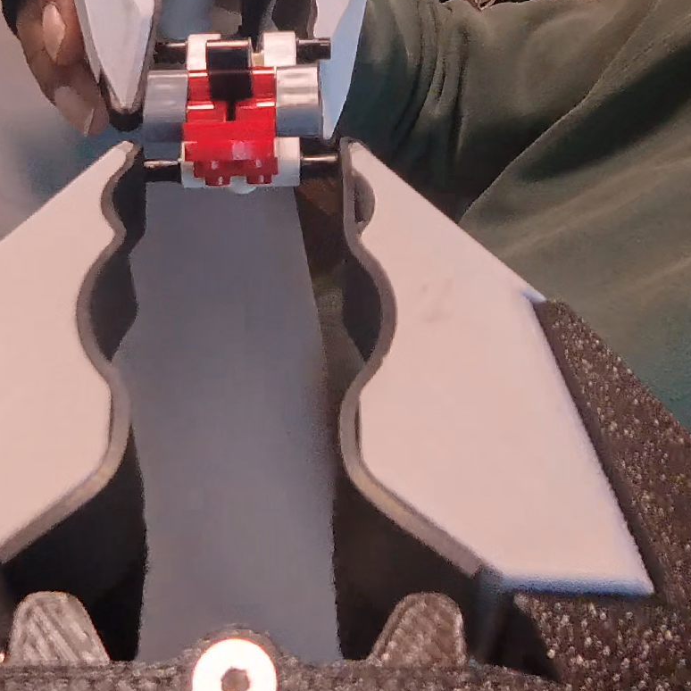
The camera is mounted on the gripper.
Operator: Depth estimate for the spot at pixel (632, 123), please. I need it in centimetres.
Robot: 36.6 centimetres.
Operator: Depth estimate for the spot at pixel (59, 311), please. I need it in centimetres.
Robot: 8.9 centimetres.
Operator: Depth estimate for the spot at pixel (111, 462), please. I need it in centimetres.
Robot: 7.3 centimetres.
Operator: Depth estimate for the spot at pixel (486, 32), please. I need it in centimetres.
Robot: 41.6 centimetres.
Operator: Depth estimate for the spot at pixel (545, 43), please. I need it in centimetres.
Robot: 40.4 centimetres.
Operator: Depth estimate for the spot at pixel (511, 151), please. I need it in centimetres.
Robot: 41.7 centimetres.
